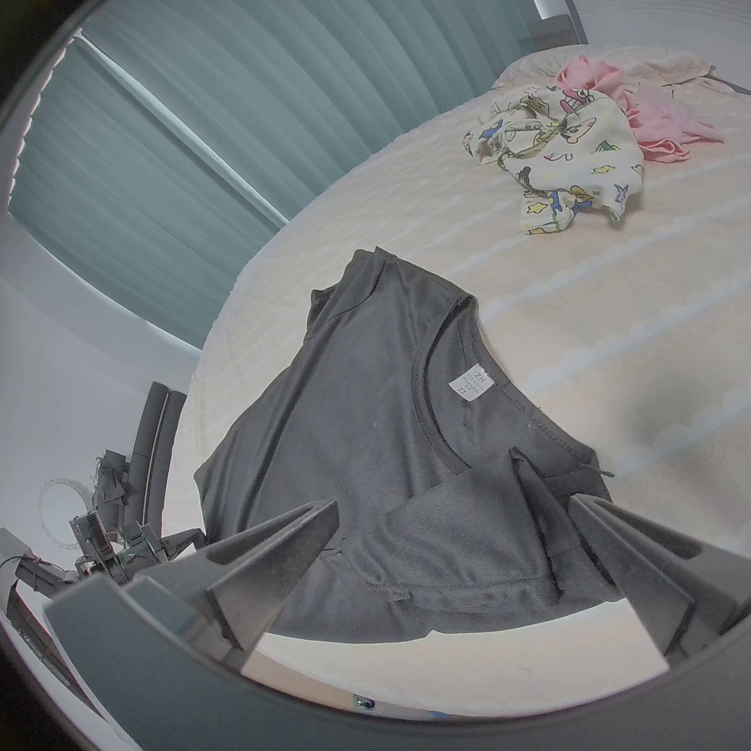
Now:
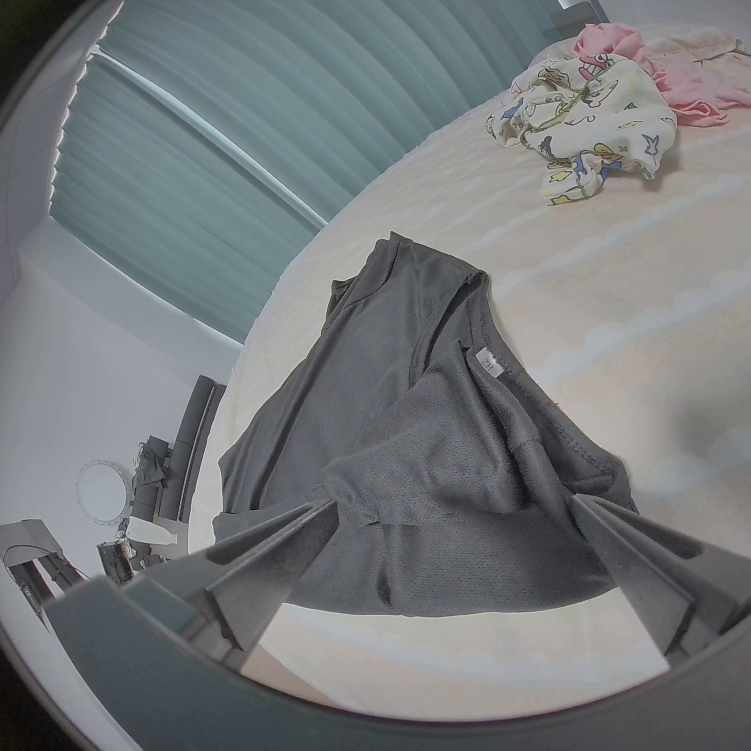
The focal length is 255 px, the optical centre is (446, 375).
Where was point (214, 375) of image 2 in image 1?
[168, 381]
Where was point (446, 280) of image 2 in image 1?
[437, 301]
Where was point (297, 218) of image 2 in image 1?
[257, 216]
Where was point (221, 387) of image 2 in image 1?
[178, 395]
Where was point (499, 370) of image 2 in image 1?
[490, 382]
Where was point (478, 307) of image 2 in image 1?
[468, 327]
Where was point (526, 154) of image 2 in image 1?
[501, 176]
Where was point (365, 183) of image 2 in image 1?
[329, 182]
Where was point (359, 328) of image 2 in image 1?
[348, 340]
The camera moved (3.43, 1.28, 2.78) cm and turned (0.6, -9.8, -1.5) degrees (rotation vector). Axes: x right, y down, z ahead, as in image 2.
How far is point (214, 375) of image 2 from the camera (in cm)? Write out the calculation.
Match in image 1: (168, 381)
Lens distortion: too large to triangulate
Depth: about 187.6 cm
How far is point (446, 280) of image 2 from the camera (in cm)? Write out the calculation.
Match in image 1: (437, 301)
Lens distortion: small
Corrected for the turn = (437, 301) rotated by (-0.6, 9.8, 1.5) degrees = (483, 304)
Parallax in x = 483 - 446 = 37 px
Pixels from centre = 483 - 446 = 37 px
Depth = (focal length * move right - pixels from centre * move ahead) / parallax = (255 * 3.43 - 37 * 2.78) / 37 = (874.65 - 102.86) / 37 = 771.79 / 37 = 20.9 cm
